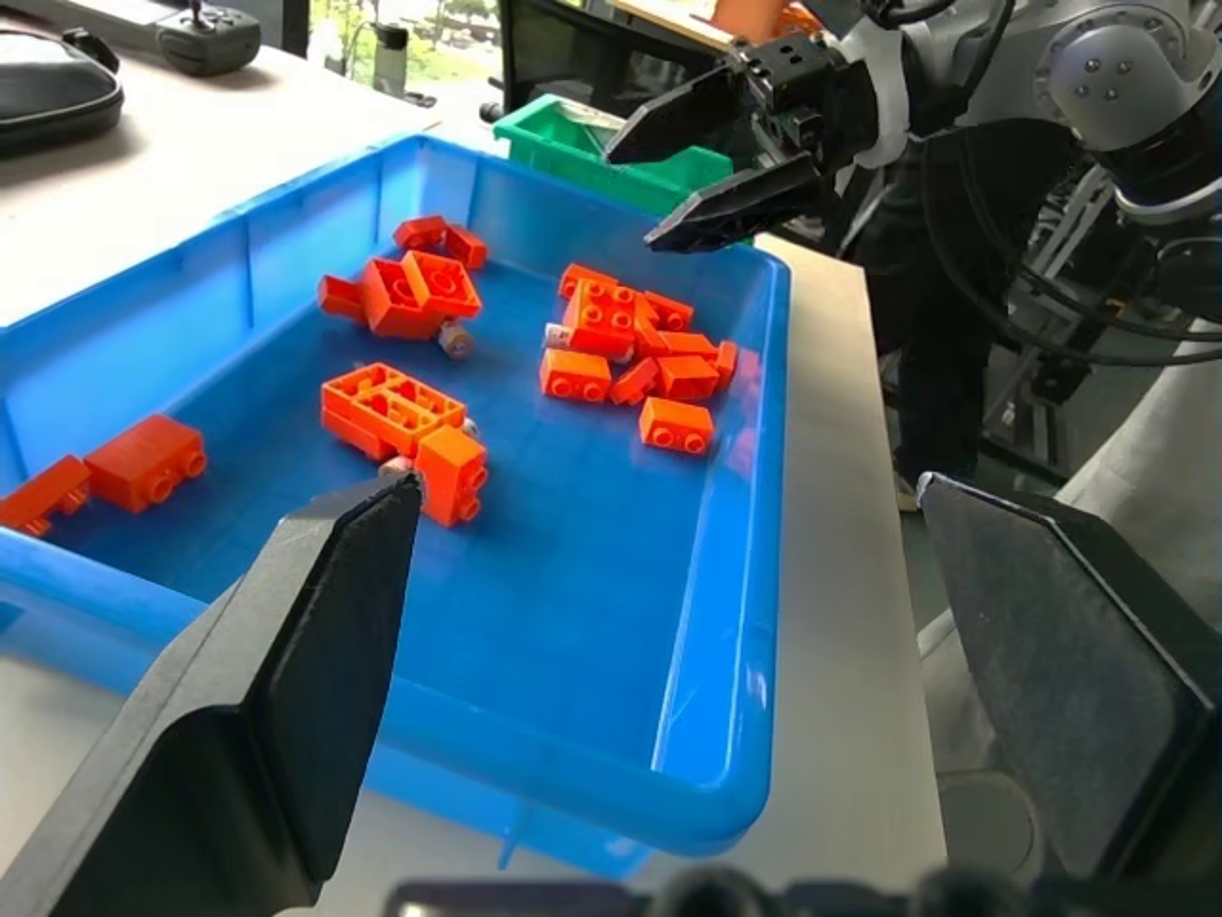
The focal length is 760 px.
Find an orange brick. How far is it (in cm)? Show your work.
Location: (673, 425)
Edge pixels: (640, 418), (713, 433)
Apparent size = sqrt((713 - 640)^2 + (433 - 418)^2) = 75 px
True size: about 3.4 cm
Depth = focal length * true size / apparent size = 760 * 3.4 / 75 = 34.5 cm
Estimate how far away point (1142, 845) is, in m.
0.06
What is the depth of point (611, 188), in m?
0.45
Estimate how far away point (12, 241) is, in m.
0.34
